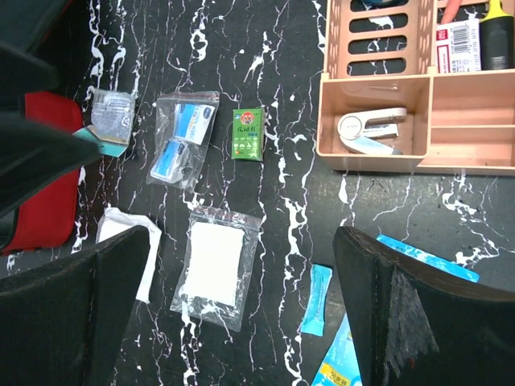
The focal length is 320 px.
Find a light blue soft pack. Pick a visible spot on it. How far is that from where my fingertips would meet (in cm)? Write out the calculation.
Where the fingertips would meet: pixel (240, 231), depth ≈ 14.9 cm
Light blue soft pack: pixel (311, 325), depth ≈ 33.7 cm
Forward = object depth - fingertip depth = 33.7 - 14.9 = 18.8 cm
Right of the fingertips ≈ 6.6 cm
Down from the fingertips ≈ 12.2 cm
Distance = √(forward² + right² + down²) = √(18.8² + 6.6² + 12.2²) = 23.4 cm
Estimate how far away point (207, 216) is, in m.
0.38
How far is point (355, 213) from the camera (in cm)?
33.1
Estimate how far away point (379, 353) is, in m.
0.10
